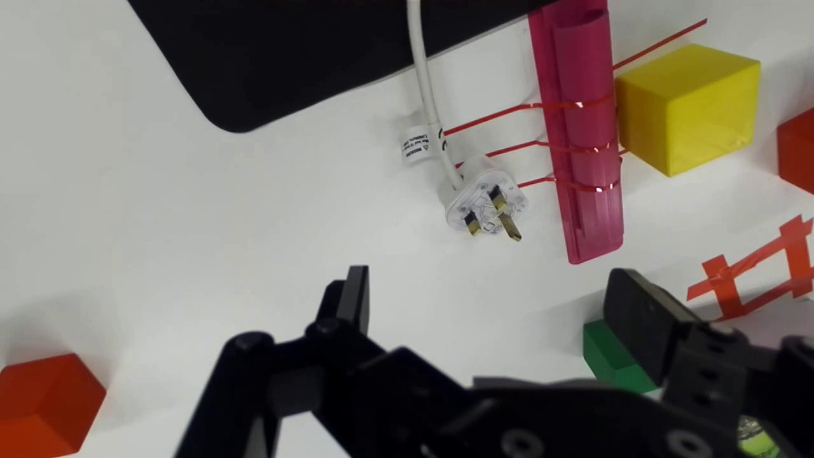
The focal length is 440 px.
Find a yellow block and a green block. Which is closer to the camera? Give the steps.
Yellow block: at (690, 108), depth ~ 22.6 cm
Green block: at (613, 359), depth ~ 36.2 cm
Depths: 22.6 < 36.2
Closer to the camera: yellow block
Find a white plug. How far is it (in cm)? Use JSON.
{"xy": [483, 200], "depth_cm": 26.9}
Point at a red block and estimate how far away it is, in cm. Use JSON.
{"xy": [48, 408], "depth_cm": 28.5}
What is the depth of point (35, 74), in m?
0.22
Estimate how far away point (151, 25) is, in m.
0.21
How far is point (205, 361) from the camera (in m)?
0.34
